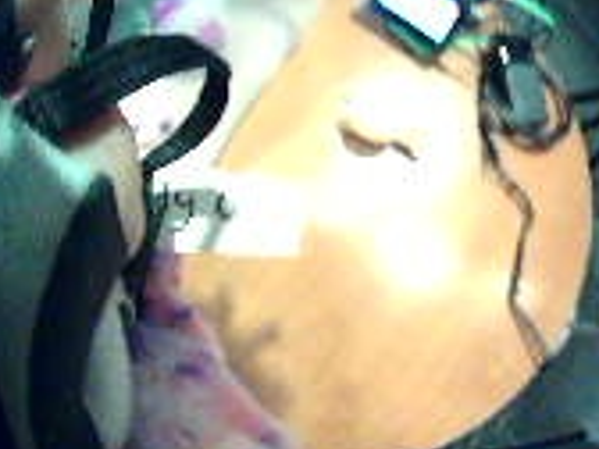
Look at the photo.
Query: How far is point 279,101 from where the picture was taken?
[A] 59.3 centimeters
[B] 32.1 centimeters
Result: [B]
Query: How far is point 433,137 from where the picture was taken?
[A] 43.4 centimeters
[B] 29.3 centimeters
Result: [B]
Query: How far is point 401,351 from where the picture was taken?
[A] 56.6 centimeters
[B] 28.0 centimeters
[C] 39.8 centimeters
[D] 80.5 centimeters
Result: [B]
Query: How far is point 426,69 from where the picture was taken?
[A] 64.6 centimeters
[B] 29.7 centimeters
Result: [B]
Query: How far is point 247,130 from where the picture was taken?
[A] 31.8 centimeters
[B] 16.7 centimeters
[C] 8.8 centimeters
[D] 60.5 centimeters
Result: [A]
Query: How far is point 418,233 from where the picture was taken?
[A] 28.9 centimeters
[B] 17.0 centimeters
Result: [A]
